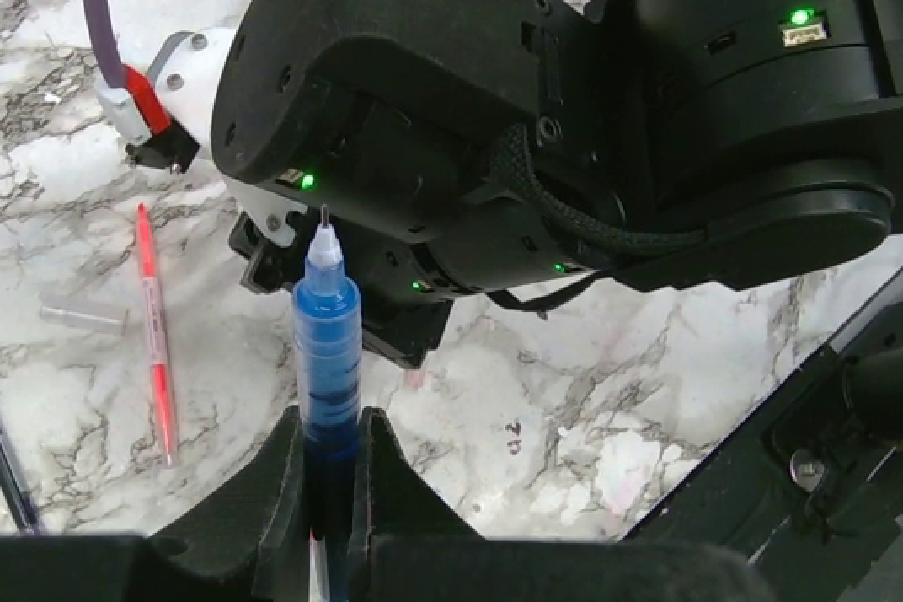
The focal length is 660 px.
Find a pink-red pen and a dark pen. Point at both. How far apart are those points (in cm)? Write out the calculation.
Pink-red pen: at (145, 238), depth ≈ 36.0 cm
Dark pen: at (2, 461), depth ≈ 31.1 cm
Difference in the image plane ≈ 12.4 cm
Depth difference = 36.0 - 31.1 = 4.9 cm
Straight-line distance = sqrt(difference in the image plane^2 + depth difference^2) = sqrt(12.4^2 + 4.9^2) = 13.3 cm
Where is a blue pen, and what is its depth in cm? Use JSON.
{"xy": [327, 331], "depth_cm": 9.1}
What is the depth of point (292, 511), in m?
0.090
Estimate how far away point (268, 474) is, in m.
0.103
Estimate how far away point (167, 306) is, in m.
0.360
